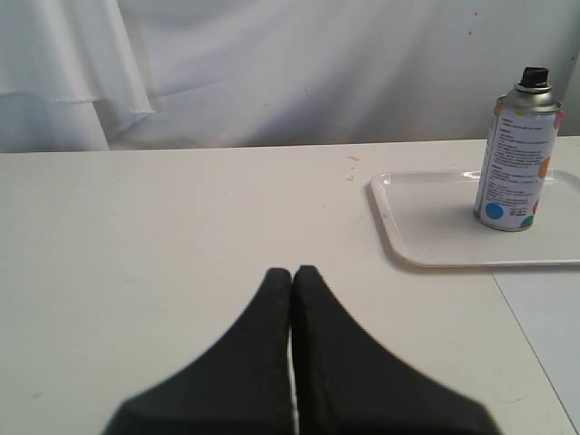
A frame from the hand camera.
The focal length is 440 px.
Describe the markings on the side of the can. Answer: The can has colorful round spots, including blue and orange ones, along with printed text.
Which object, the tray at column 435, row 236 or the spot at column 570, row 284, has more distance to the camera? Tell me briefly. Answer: The tray at column 435, row 236 sits farther back.
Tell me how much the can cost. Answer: The photo doesn't show what the can cost, so I can't tell.
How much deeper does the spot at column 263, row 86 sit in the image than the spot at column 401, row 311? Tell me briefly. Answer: Roughly 40.7 centimetres.
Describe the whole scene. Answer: A pale, mostly empty tabletop stretches across the view, with a white sheet or curtain behind it. On the right, a can with a black top stands on a shallow light-colored tray. The dark, pointed shape of what looks like the gripper reaches in from the bottom.
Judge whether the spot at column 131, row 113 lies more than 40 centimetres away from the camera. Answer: Yep
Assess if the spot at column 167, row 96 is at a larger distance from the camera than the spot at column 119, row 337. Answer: Yep
